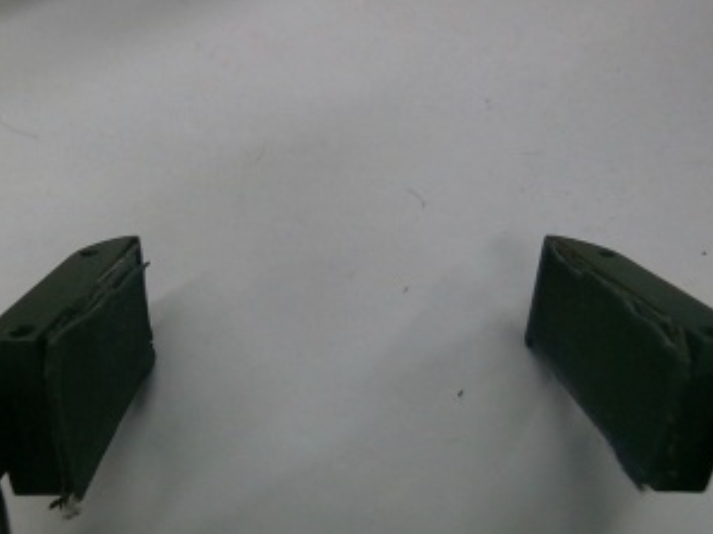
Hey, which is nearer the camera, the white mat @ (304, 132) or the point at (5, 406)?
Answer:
The point at (5, 406)
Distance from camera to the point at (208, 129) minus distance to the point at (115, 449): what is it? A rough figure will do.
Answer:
36mm
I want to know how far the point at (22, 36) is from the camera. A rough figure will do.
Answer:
139mm
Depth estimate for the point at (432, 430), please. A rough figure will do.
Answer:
100mm
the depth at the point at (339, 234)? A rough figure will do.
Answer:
117mm
